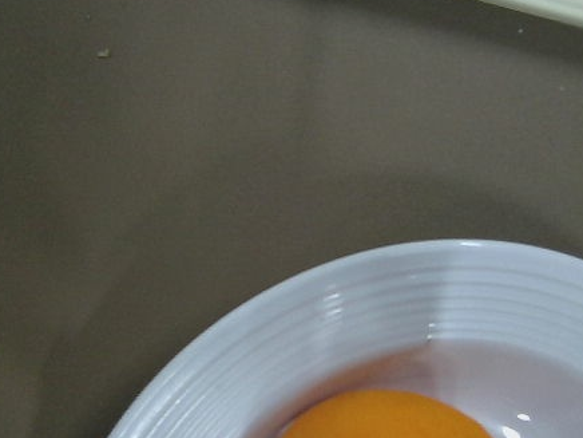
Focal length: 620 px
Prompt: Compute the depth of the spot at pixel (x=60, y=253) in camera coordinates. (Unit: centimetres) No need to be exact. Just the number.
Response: 19

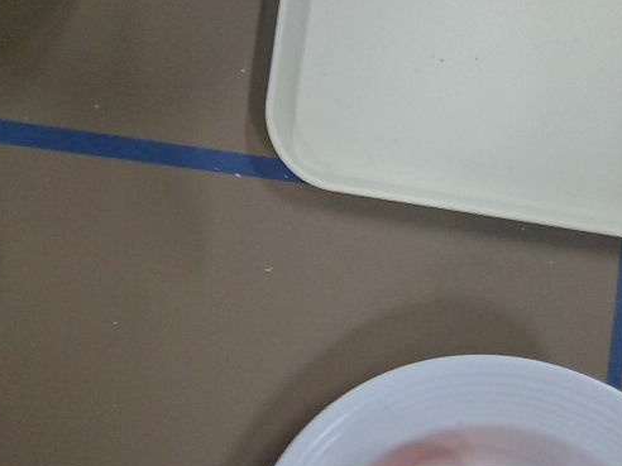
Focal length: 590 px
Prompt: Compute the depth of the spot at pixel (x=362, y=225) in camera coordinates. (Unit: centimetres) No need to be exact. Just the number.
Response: 30

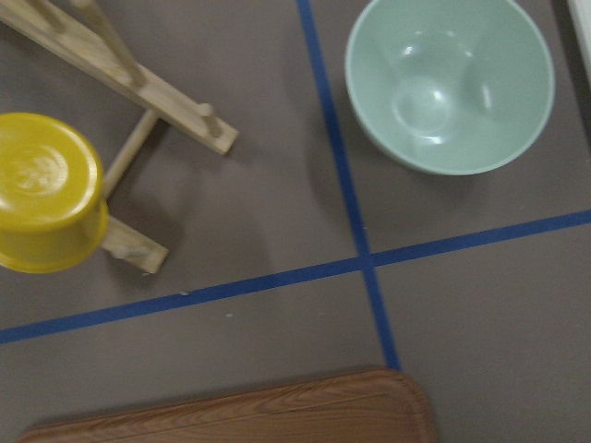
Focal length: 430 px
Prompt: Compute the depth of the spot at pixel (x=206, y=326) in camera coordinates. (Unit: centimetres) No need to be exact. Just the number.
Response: 31

